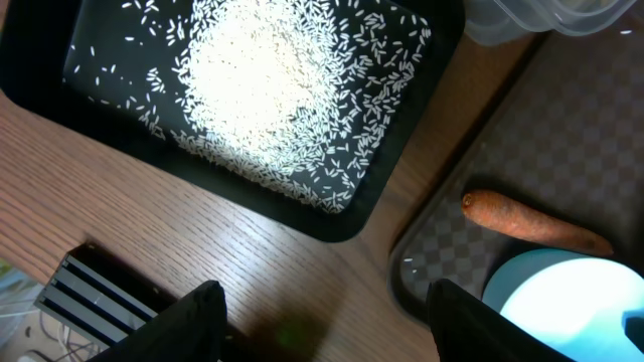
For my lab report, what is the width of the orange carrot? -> To grasp the orange carrot, the gripper must open about 23 millimeters.
